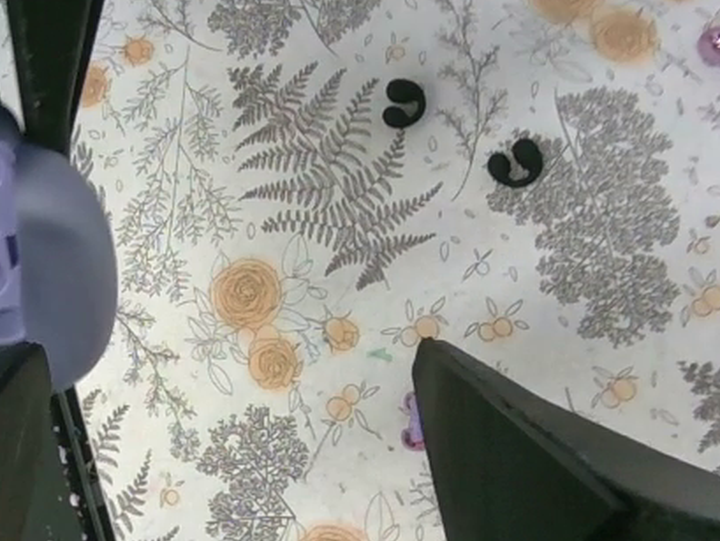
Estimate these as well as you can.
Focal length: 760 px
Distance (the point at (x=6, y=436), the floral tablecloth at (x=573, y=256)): 0.328 m.
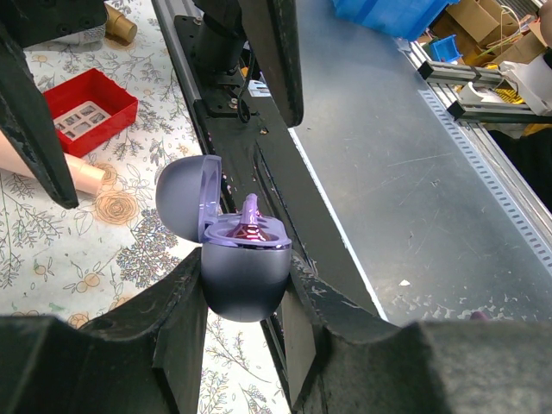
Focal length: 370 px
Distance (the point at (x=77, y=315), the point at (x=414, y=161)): 0.512 m.
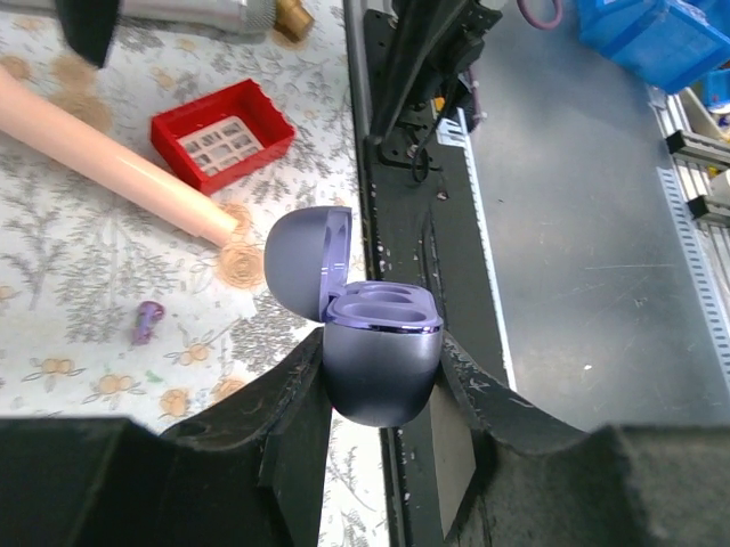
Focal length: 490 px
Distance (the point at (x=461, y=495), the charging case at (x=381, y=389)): 0.030 m.
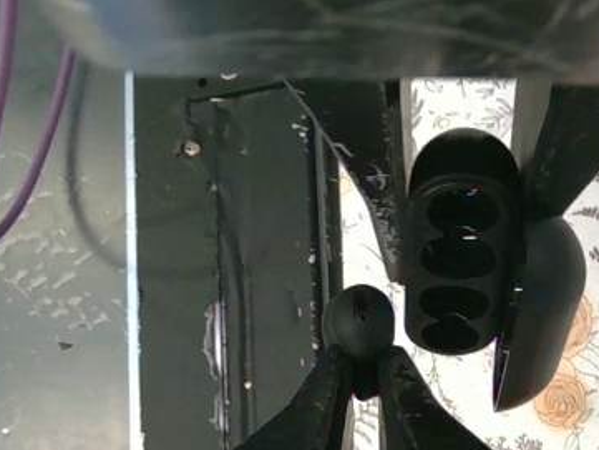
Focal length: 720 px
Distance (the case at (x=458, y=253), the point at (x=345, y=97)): 0.057 m.
